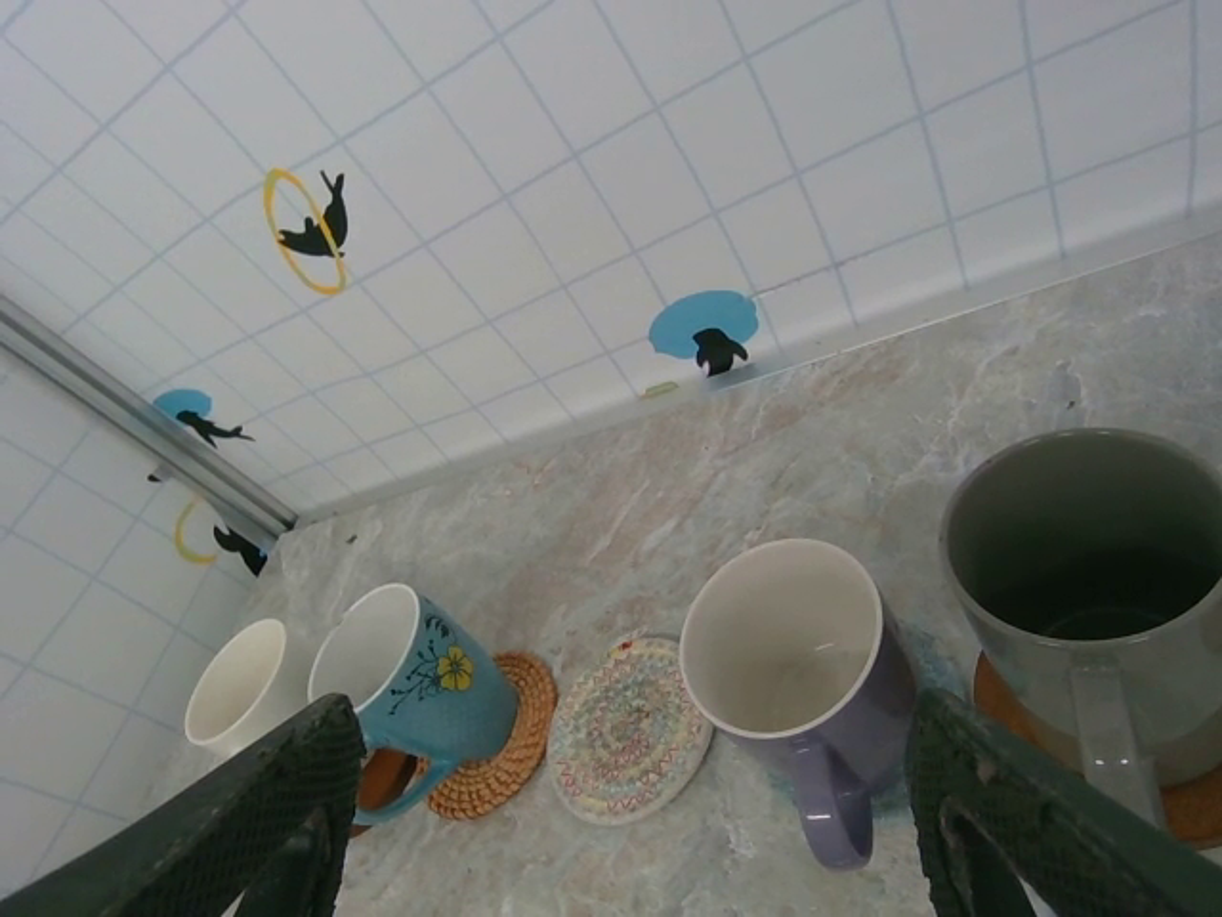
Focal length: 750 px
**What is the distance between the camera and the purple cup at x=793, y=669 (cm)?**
36.9

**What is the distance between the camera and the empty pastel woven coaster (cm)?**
41.0

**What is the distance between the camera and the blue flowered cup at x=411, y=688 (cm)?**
38.7

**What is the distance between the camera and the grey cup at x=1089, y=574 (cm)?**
28.7

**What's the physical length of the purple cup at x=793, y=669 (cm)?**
11.1

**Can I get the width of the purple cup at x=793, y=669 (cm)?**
6.8

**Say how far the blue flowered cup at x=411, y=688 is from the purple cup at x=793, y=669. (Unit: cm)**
19.5

